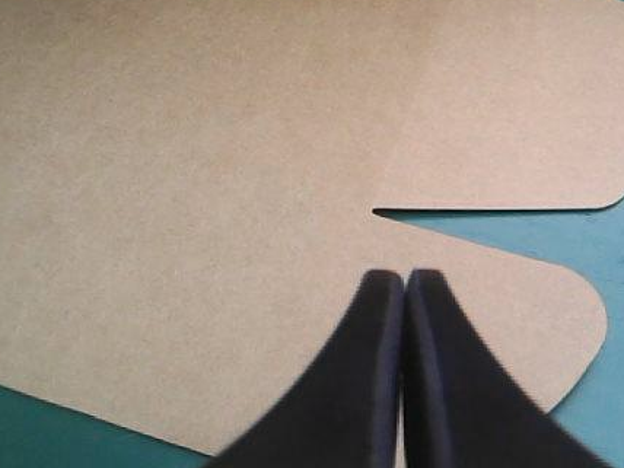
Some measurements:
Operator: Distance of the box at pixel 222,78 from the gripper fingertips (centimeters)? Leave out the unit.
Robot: 22.0
